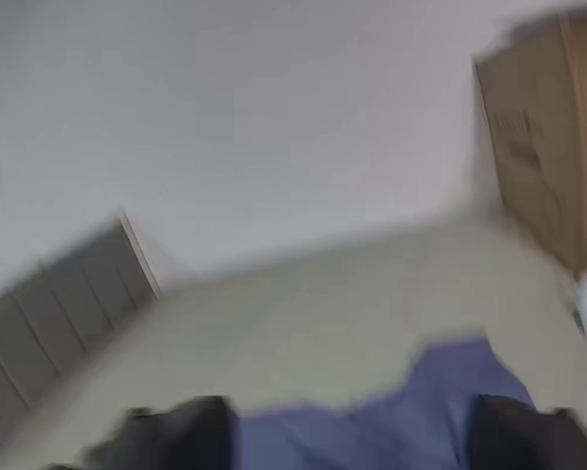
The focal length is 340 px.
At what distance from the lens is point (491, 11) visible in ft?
2.725

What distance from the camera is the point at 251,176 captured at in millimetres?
1248

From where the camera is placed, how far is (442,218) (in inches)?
43.48

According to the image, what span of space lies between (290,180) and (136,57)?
2.825 feet

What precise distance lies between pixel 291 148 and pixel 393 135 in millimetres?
360

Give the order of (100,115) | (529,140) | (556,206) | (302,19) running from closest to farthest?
(556,206) → (529,140) → (302,19) → (100,115)

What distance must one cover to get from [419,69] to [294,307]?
2.818 ft

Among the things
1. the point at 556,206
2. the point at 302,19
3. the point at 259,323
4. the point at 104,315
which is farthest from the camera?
the point at 104,315

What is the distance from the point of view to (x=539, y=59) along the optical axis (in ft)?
1.532

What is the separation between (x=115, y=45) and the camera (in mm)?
1211

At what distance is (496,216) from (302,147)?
2.338 feet

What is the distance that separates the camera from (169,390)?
0.716m

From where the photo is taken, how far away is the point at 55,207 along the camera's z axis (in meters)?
1.597

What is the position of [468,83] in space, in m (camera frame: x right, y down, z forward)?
(0.561, -0.520, 0.943)

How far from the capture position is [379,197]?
1.146 meters

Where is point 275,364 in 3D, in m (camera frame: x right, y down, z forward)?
(-0.044, 0.273, 0.678)

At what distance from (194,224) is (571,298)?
1308 mm

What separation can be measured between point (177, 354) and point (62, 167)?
4.176 ft

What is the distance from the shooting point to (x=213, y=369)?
74.2 cm

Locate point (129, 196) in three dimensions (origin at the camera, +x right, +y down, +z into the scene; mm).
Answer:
(-751, -179, 1425)

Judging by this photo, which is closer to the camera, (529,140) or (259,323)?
(529,140)

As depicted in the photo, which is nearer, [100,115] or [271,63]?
[271,63]

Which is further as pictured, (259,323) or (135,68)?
(135,68)
